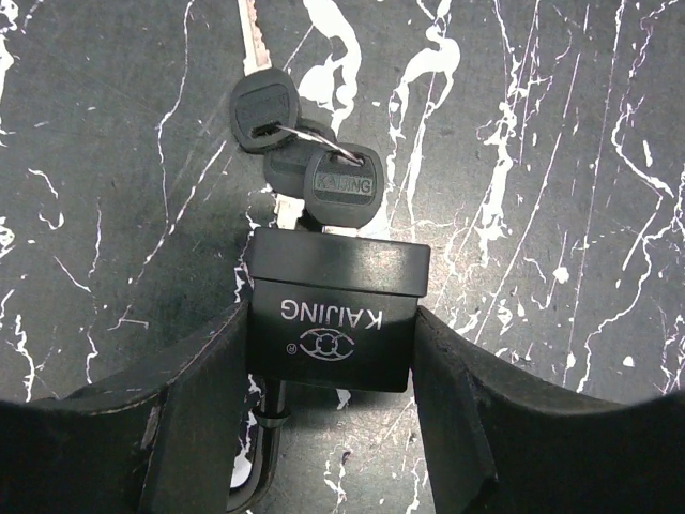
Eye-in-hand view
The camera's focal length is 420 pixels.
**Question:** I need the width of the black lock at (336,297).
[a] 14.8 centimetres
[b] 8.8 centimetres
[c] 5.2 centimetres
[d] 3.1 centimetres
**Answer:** [c] 5.2 centimetres

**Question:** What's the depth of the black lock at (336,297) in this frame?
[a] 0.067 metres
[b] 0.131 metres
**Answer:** [b] 0.131 metres

